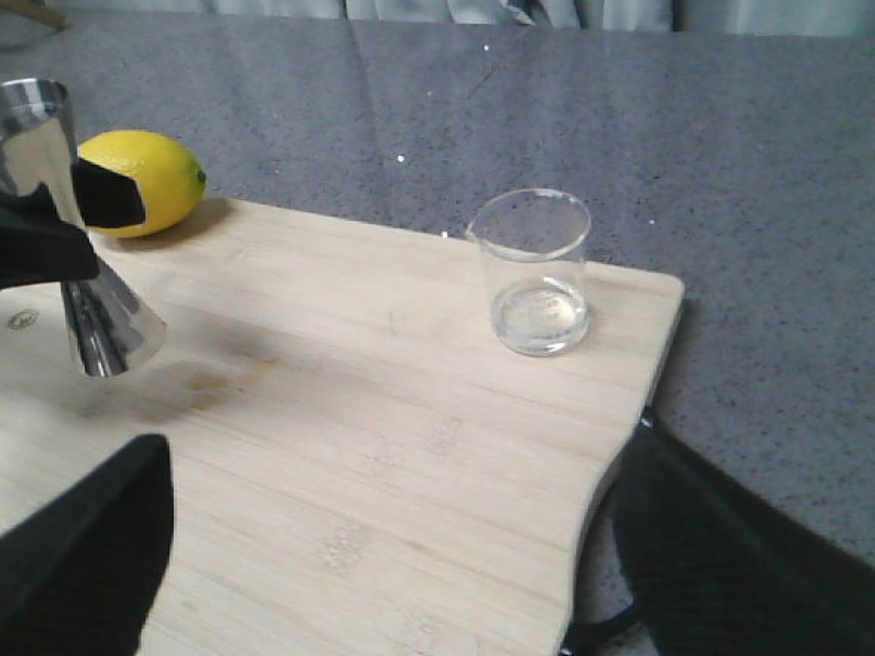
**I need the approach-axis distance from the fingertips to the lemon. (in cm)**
32.5

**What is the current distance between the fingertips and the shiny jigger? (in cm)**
19.1

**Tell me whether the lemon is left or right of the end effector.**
left

